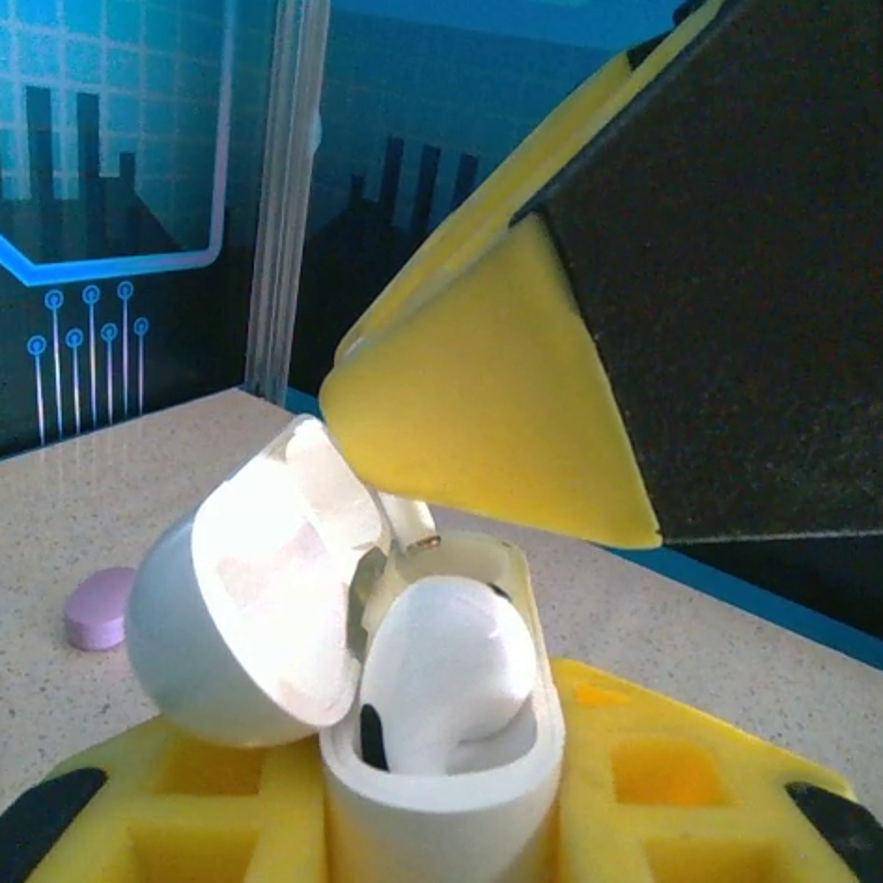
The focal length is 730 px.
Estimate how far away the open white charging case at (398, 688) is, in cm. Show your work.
Actual size ≈ 3.9 cm
Opposite edges: (205, 501), (551, 835)
Size in the image = sqrt((551 - 205)^2 + (835 - 501)^2) = 481 px
Depth = focal length * actual size / size in the image = 730 * 3.9 / 481 = 5.9 cm
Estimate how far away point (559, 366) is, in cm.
6.7
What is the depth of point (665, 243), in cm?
6.1
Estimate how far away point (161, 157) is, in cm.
67.4
